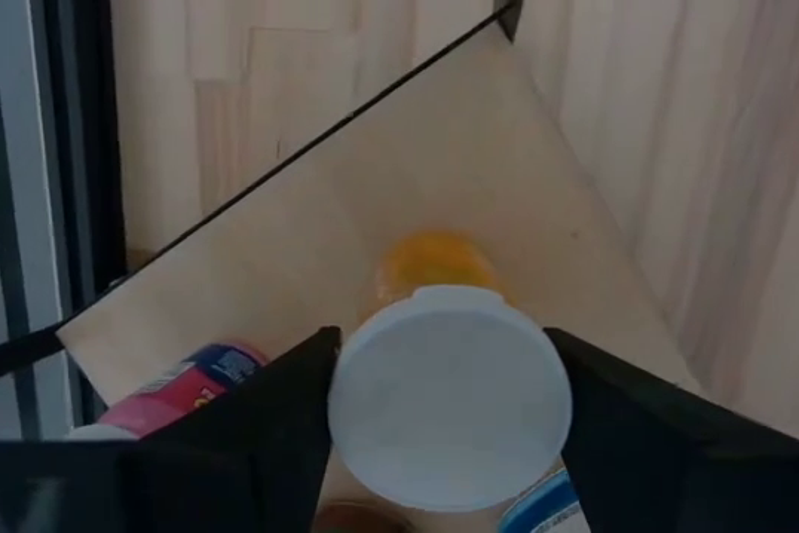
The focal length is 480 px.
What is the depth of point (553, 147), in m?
0.141
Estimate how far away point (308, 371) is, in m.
0.080
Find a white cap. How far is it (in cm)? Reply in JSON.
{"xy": [449, 400], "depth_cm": 8.6}
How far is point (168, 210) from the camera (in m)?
0.217
